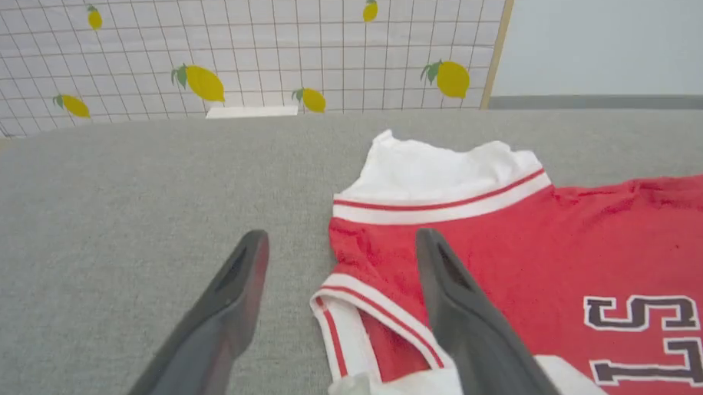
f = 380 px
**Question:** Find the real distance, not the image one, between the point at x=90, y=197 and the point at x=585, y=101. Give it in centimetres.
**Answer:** 132.4 centimetres

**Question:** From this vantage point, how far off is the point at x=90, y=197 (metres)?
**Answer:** 0.297 metres

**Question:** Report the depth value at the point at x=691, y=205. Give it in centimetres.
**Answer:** 29.1 centimetres

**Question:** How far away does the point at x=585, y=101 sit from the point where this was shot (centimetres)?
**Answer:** 118.8 centimetres

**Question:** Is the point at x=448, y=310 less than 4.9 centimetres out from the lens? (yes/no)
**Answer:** No

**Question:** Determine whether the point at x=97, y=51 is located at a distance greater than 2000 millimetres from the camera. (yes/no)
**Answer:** No

